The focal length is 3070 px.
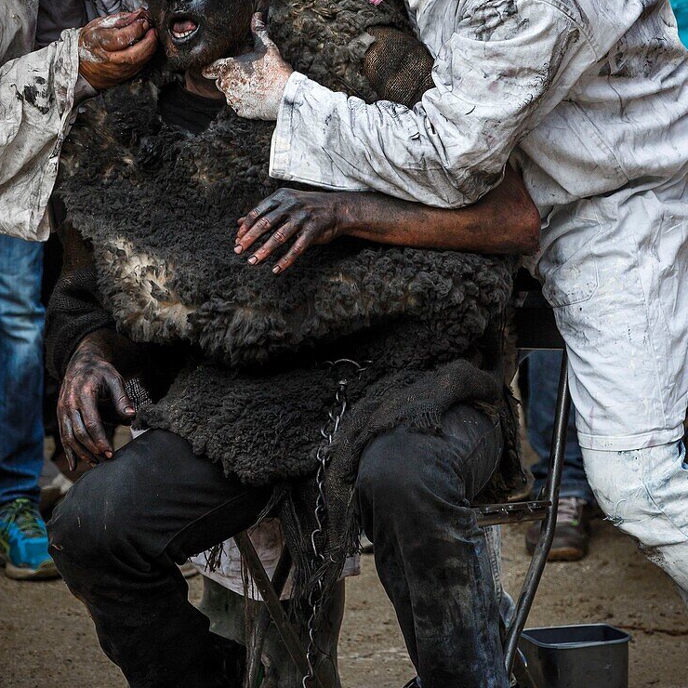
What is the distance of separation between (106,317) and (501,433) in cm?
92

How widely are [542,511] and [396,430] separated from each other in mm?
571

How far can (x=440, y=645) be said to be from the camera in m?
5.32

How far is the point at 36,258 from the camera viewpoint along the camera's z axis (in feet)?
32.4

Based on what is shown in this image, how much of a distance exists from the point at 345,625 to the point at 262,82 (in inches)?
127

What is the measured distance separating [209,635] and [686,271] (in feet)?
3.93

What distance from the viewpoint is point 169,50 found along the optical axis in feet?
20.1

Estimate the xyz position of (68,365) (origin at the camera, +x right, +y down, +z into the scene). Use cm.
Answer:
(-56, 4, 620)

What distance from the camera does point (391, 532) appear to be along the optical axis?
534 centimetres

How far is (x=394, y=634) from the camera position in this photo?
879 centimetres

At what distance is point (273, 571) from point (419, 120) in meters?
1.53

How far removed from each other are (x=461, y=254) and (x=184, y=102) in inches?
35.6

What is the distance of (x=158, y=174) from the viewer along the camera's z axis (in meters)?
6.17

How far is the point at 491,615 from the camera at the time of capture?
17.7ft

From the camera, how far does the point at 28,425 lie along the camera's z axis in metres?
9.60

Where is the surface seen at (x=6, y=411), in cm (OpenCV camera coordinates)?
(-105, 21, 953)

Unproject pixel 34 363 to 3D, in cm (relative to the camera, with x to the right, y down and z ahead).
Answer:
(-97, 6, 962)

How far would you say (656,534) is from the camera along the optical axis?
19.4 feet
